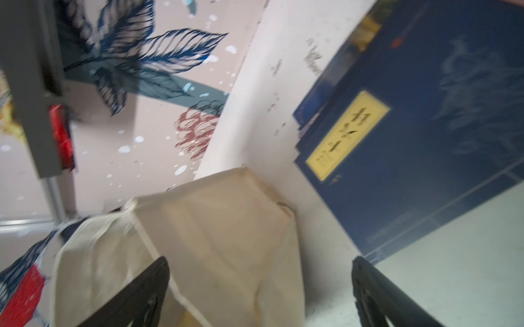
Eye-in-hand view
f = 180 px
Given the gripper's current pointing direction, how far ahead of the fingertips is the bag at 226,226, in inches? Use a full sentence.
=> Along the gripper's pointing direction, the bag at 226,226 lies ahead of the fingertips by 3.7 inches.
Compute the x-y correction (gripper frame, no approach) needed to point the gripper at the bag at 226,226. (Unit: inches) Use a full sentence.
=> To center the bag at 226,226 on the tool axis, the gripper moves 1.6 inches left and 2.6 inches down.
